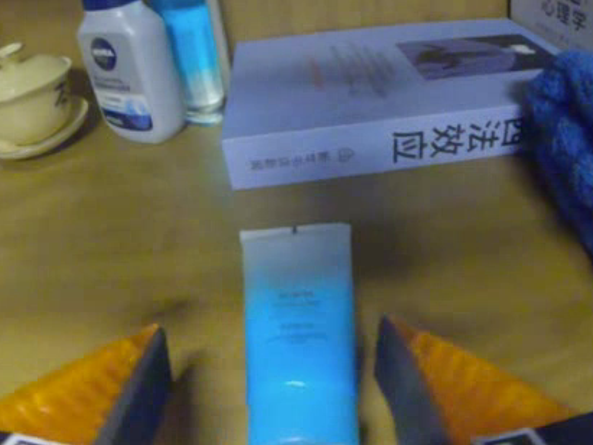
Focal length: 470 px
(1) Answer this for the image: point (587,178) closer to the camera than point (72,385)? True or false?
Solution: False
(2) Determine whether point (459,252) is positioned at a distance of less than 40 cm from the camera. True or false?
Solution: True
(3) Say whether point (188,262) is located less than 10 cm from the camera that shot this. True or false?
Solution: False
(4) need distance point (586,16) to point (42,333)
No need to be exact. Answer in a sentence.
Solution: That's roughly 36 cm.
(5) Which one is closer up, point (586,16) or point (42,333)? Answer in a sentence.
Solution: I'd say point (42,333).
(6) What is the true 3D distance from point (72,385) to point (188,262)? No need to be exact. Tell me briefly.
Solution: roughly 10 cm
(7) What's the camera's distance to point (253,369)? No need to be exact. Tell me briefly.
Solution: 13 cm or so.
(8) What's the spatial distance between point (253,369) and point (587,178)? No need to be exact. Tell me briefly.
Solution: Close to 15 cm.
